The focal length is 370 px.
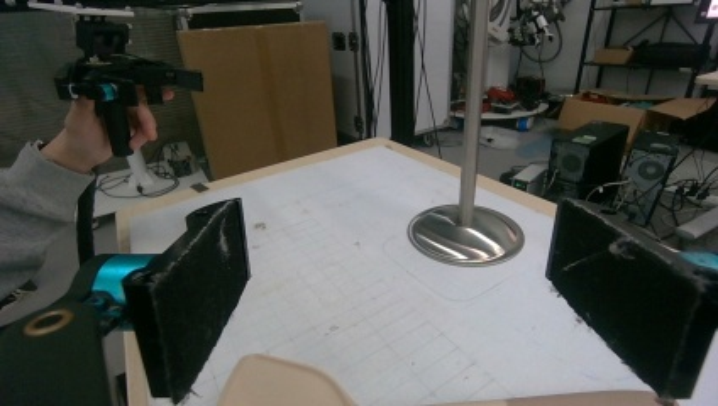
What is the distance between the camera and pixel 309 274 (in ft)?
1.421

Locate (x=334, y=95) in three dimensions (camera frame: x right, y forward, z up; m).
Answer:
(-0.168, 2.545, 0.740)

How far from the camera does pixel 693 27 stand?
228.3cm

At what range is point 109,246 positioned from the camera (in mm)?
1777

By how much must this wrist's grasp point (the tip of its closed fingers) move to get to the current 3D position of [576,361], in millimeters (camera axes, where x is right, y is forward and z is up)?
(172, 191, -125)

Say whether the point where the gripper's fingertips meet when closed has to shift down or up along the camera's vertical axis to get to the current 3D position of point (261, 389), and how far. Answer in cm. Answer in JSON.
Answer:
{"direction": "down", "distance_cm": 13.5}

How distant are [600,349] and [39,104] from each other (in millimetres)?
2696

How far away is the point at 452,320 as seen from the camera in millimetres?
354

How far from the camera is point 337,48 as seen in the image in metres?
2.352

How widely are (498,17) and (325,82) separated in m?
1.571

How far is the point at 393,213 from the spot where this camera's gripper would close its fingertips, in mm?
438

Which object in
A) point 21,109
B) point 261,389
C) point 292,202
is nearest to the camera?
point 261,389

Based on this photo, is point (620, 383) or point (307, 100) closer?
point (620, 383)

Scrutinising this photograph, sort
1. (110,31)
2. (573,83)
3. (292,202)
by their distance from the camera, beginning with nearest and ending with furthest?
(110,31), (292,202), (573,83)

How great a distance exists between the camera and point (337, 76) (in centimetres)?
245.1

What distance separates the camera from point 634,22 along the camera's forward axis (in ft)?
8.250

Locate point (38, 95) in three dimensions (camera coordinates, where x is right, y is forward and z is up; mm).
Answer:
(-1762, 2008, 589)

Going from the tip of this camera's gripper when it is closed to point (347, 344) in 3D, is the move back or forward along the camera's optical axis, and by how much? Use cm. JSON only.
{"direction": "forward", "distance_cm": 22.6}

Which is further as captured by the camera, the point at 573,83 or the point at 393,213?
the point at 573,83

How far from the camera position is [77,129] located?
409 mm

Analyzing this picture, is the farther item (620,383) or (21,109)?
(21,109)

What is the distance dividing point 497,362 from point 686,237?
1.571 m

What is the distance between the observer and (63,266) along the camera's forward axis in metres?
1.698

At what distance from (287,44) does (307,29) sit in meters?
0.144

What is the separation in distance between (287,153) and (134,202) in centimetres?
86.8

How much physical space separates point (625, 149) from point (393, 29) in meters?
1.362

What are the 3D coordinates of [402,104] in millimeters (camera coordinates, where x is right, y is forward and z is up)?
(176, 1490, 399)
